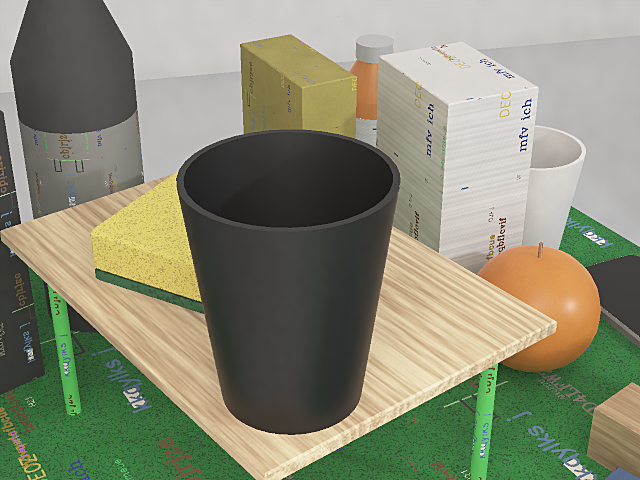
Input: What is the depth value of the box near (457,149), in meters? A rough figure will do.
Output: Roughly 0.69 meters from the viewpoint.
Input: From where this photo was taken, how far away is the cup near (289,280), in meters? A rough figure will do.
Output: Depth: 0.42 meters.
Input: In this picture, how far from the camera is the spot at pixel (50,212), in meters? A rough figure will do.
Output: About 0.71 meters from the camera.
Input: How far does the camera sit from the spot at pixel (362,424), in meters? A rough figure will do.
Output: Depth: 0.48 meters.
Input: In terms of distance from the camera, does the spot at pixel (435,223) exceed the spot at pixel (391,418)?
Output: yep
Input: Using depth, how far is the cup near (289,280) from the spot at pixel (394,428), in meters? A rough figure will do.
Output: Straight line: 0.27 meters.
